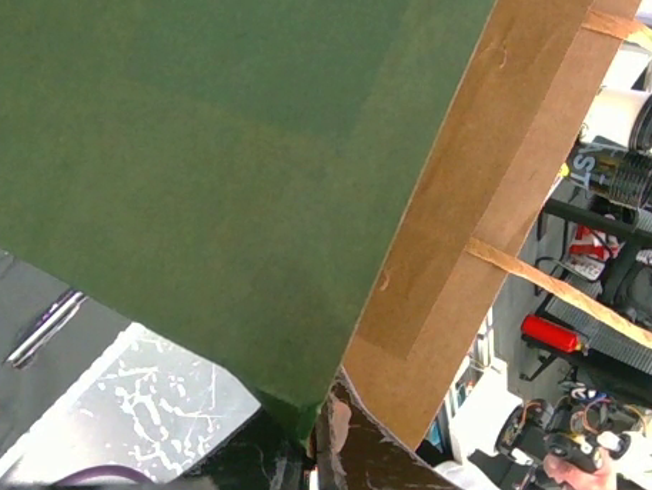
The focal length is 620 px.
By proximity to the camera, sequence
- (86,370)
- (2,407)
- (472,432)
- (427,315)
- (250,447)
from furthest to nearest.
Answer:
(472,432), (86,370), (2,407), (427,315), (250,447)

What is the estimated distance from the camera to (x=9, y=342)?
358 millimetres

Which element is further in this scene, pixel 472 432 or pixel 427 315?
pixel 472 432

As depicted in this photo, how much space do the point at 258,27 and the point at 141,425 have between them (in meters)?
0.425

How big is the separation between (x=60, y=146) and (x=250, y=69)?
0.040 meters

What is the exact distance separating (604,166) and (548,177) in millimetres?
844

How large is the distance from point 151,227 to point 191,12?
0.127 feet

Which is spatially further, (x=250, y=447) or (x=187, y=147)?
(x=187, y=147)

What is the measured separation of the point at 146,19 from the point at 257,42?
0.022 m

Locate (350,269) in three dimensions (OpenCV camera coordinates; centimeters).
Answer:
(0.4, 0.4, 10.1)

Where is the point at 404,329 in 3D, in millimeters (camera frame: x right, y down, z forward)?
(25, 27, 198)

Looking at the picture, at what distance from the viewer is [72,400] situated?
16.08 inches

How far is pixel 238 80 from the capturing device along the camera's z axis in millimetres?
108

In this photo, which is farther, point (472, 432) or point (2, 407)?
point (472, 432)

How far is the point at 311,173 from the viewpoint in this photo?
10.4 centimetres

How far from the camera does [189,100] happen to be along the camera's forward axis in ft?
0.362

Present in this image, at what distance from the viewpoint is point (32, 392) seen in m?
0.380

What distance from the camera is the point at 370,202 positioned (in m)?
0.101

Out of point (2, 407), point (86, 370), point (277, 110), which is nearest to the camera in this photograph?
point (277, 110)

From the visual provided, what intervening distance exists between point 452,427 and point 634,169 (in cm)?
49.4

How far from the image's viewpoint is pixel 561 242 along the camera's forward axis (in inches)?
164.93

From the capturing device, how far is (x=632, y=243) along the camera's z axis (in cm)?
365.5

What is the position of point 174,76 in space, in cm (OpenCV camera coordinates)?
(-2.7, -3.0, 11.1)
